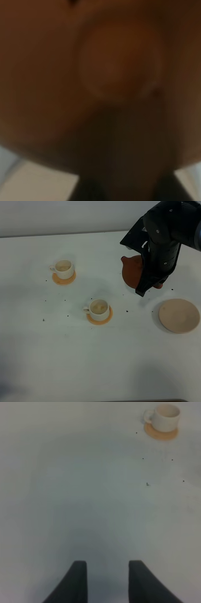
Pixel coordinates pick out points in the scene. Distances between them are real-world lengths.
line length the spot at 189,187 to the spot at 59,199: 2.7 in
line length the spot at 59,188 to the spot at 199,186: 3.0 in
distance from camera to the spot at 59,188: 9.2 in
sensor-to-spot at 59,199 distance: 9.3 in
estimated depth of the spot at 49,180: 9.1 in
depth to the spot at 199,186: 10.1 in
